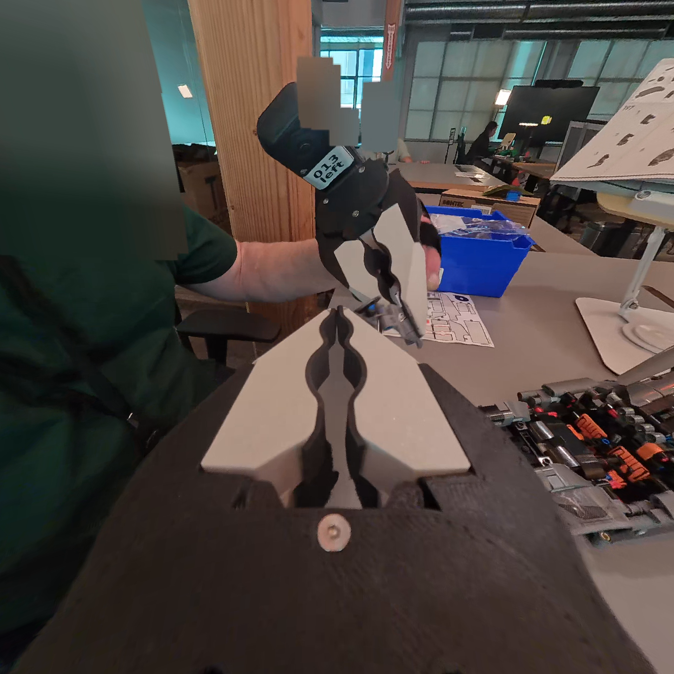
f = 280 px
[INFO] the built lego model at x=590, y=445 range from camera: 23.5 cm.
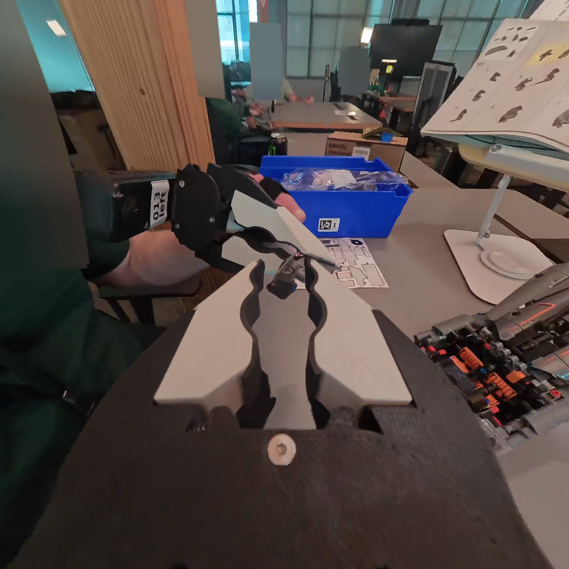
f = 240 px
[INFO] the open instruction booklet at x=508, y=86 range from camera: 37.3 cm.
